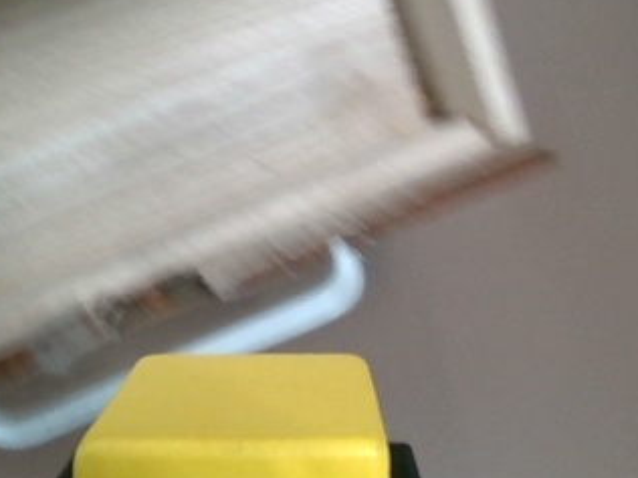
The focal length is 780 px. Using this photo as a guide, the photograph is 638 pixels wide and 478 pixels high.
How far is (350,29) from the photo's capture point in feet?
1.170

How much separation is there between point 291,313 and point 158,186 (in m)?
0.082

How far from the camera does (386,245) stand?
1.648 ft

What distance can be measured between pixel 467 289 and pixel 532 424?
0.349ft

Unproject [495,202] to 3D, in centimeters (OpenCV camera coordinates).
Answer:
(11.6, -2.4, 51.7)

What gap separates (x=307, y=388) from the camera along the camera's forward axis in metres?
0.168

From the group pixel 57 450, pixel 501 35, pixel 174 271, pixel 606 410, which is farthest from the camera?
pixel 606 410

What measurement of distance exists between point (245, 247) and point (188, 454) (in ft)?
0.553

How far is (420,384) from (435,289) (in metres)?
0.063

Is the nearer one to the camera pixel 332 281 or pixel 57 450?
pixel 332 281

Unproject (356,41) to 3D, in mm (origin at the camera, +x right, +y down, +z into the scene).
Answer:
(17, -92, 358)

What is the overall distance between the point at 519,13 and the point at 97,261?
0.322 metres

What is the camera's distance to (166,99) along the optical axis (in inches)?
13.50

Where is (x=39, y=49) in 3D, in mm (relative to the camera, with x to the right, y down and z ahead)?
(-120, -81, 328)

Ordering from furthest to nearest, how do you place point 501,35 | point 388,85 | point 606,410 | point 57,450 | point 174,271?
point 606,410, point 501,35, point 57,450, point 388,85, point 174,271

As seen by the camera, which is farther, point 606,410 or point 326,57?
point 606,410

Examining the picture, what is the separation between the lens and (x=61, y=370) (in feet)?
1.068

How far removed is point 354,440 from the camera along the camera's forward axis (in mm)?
141

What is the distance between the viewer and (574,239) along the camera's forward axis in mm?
533

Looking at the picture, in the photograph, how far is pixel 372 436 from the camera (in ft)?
0.470

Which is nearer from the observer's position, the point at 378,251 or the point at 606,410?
the point at 378,251

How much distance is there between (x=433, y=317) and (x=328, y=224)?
23.2 centimetres

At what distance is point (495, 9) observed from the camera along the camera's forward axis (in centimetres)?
50.1
